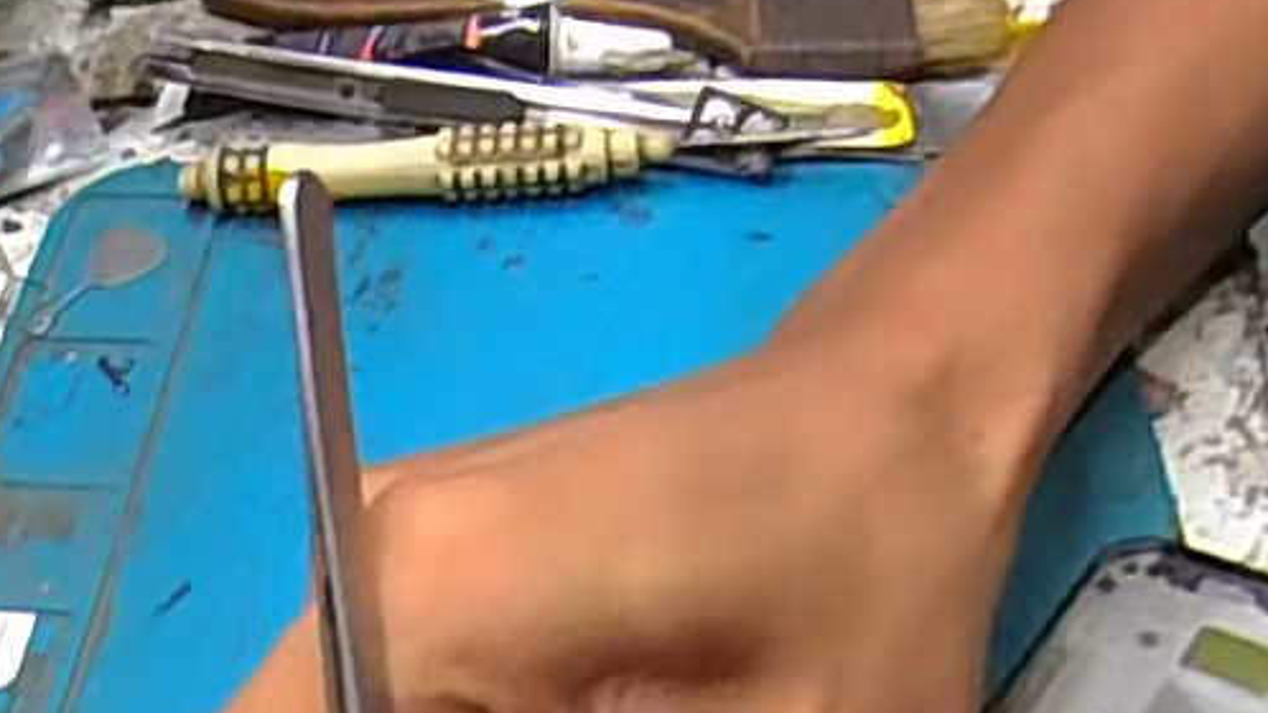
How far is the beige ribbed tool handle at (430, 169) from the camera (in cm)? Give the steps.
Edge pixels: (181, 188), (677, 147)
Actual span ≈ 9.6 cm
Apparent span = √((677 − 181)² + (188 − 147)²) = 498 px
Focal length ≈ 1500 px
Depth = focal length × actual span / apparent span = 1500 × 9.6 / 498 = 28.9 cm
